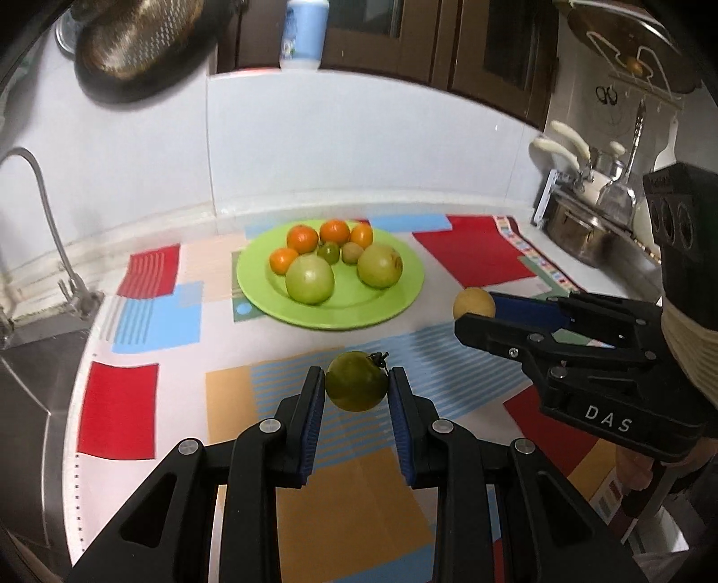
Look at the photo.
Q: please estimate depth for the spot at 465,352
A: 0.260 m
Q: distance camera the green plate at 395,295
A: 0.295 m
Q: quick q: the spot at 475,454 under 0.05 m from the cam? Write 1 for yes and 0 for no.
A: 0
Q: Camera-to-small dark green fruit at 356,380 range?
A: 0.113 m
